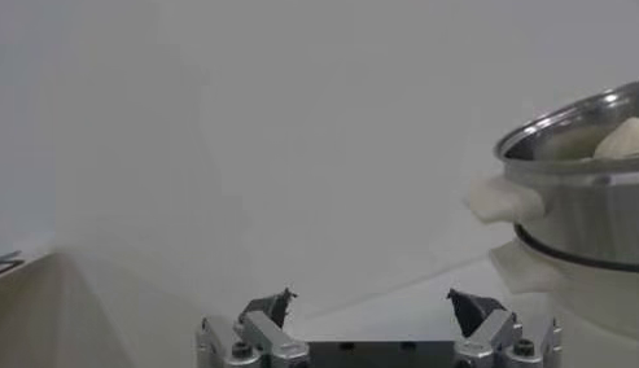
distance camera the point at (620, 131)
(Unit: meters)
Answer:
0.375 m
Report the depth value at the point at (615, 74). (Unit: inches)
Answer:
24.2 in
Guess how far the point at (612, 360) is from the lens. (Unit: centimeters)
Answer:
28.9 cm
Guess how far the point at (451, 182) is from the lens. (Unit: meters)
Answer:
0.650 m
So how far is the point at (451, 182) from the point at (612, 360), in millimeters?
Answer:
384 mm
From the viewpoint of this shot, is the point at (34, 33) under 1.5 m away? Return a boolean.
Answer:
True
